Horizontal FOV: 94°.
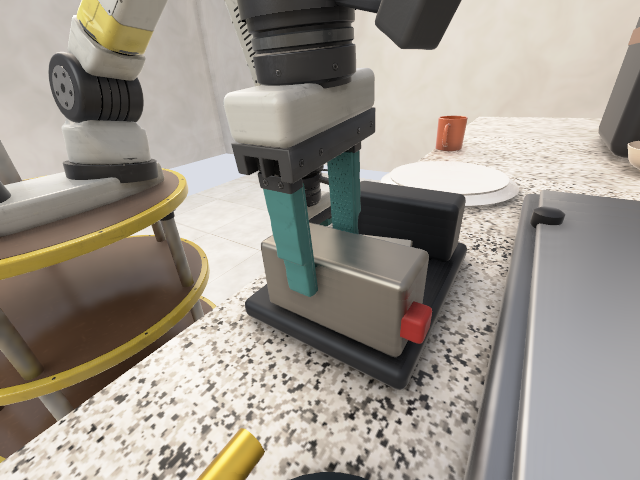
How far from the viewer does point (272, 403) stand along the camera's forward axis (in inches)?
9.35

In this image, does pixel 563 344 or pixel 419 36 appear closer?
pixel 419 36

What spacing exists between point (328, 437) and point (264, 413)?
0.05 m

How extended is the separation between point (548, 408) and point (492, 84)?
3417 millimetres

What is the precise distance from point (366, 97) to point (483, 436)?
238 mm

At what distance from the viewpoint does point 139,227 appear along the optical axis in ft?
1.74

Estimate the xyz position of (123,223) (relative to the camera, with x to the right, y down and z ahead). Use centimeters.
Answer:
(-33.4, -2.8, 50.8)

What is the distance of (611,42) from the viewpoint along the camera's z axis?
231.1 centimetres

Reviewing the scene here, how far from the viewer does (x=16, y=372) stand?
52.1 centimetres

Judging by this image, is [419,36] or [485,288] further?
[485,288]

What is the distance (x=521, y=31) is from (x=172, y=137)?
4.39 metres

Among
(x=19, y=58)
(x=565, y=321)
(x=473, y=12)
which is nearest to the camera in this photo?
(x=565, y=321)

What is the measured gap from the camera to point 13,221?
48.0cm

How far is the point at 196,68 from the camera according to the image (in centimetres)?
455.3

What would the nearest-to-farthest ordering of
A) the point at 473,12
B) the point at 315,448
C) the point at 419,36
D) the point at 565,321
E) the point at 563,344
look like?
1. the point at 419,36
2. the point at 315,448
3. the point at 563,344
4. the point at 565,321
5. the point at 473,12

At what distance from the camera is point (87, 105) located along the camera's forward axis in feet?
1.80

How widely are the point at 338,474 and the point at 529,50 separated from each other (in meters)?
3.50

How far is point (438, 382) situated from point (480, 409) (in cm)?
4.1

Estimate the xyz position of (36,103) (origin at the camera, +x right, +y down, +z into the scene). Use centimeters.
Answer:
(-303.2, -146.0, 319.6)

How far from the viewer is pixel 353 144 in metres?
0.22

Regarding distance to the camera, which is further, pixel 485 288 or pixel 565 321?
pixel 485 288

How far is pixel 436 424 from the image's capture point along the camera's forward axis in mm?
217

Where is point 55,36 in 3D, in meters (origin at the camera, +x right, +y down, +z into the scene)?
(-2.832, -2.179, 3.201)
